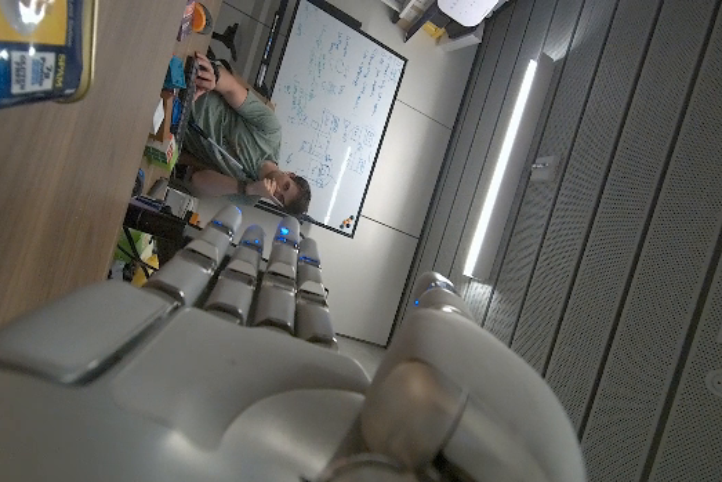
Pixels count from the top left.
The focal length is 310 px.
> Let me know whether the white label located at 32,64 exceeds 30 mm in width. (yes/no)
no
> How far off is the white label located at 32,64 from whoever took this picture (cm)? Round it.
Looks like 12 cm.
